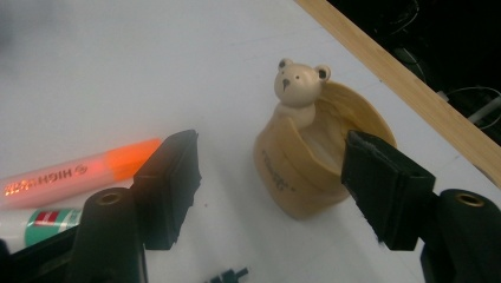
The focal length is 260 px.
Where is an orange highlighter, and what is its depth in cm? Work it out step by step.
Position in the image: (77, 172)
Edge pixels: (76, 161), (84, 191)
Size in pixels = √((84 − 76)² + (191 − 161)²) = 31 px
Real size ≈ 2.2 cm
Distance from the camera = focal length × real size ÷ size in pixels = 260 × 2.2 ÷ 31 = 18.5 cm
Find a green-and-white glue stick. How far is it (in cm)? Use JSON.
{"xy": [36, 226], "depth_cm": 14.3}
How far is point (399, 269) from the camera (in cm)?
19.1
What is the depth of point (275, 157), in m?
0.172
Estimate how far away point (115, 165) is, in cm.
18.4
